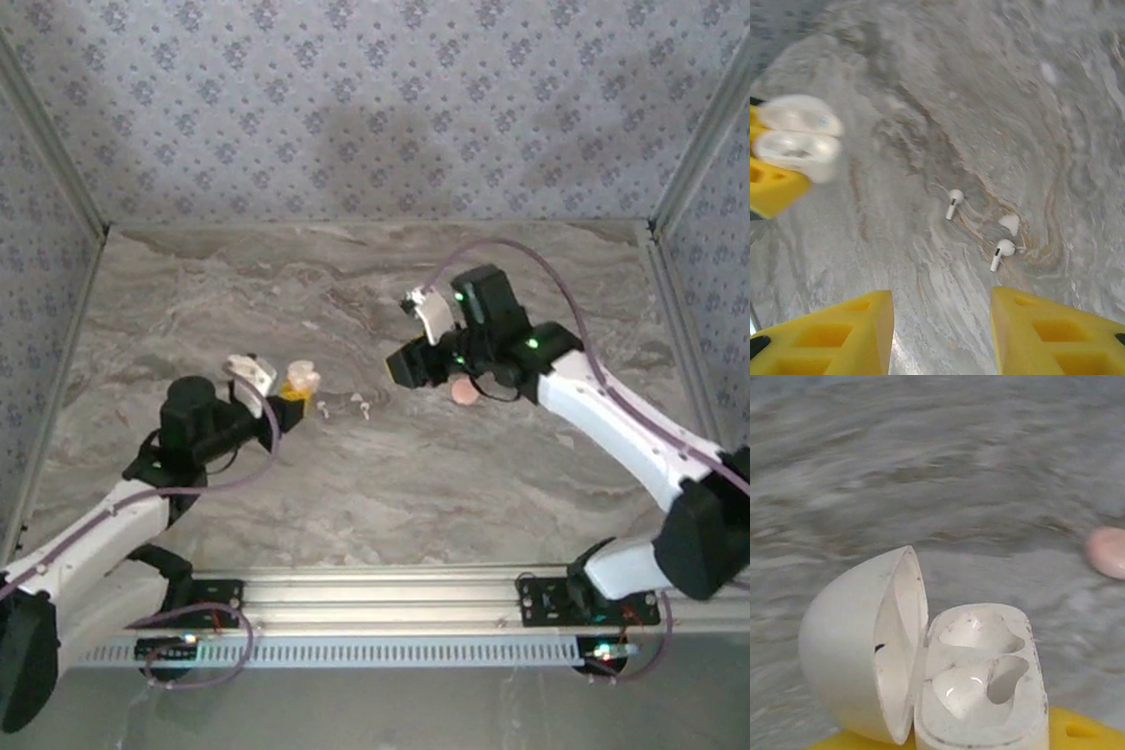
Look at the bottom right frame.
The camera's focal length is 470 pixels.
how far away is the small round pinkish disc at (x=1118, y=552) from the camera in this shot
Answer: It's roughly 36 centimeters from the lens.
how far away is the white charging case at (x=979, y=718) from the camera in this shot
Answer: It's roughly 7 centimeters from the lens.
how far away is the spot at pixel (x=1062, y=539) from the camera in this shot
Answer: It's roughly 39 centimeters from the lens.
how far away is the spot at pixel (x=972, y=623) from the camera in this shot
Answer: It's roughly 9 centimeters from the lens.
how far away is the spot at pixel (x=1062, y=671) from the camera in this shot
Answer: It's roughly 30 centimeters from the lens.
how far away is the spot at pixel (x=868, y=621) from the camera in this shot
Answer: It's roughly 7 centimeters from the lens.
